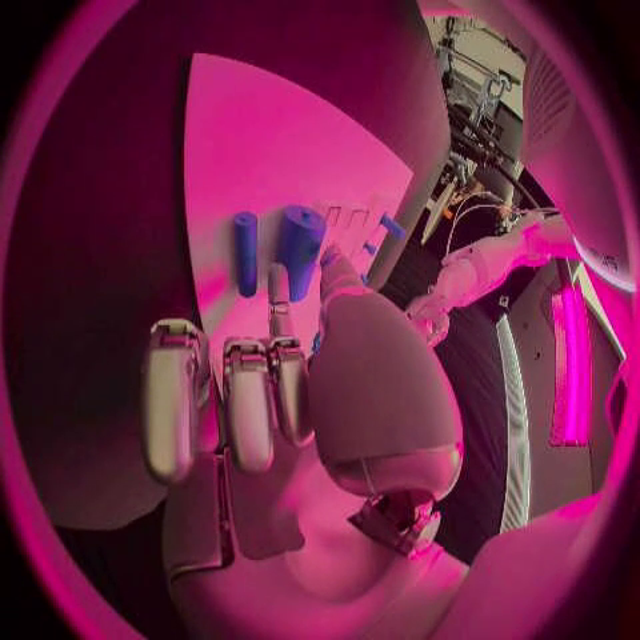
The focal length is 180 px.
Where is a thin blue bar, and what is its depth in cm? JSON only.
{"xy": [246, 251], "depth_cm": 10.4}
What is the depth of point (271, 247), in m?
0.141
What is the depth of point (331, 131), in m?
0.112
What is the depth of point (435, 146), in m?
0.300
